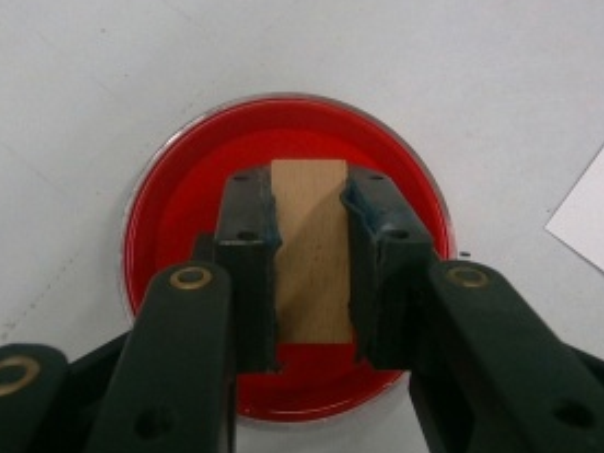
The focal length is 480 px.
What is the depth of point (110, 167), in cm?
12.6
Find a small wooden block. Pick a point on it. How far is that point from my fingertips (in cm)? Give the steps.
Where the fingertips would meet: at (301, 218), depth ≈ 10.8 cm
Small wooden block: at (307, 180), depth ≈ 10.0 cm
Forward = object depth - fingertip depth = 10.0 - 10.8 = -0.8 cm
Right of the fingertips ≈ 0.1 cm
Down from the fingertips ≈ -0.8 cm
Distance = sqrt(forward^2 + right^2 + down^2) = sqrt((-0.8)^2 + 0.1^2 + (-0.8)^2) = 1.1 cm
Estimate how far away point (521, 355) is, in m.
0.061
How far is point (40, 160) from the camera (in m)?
0.125
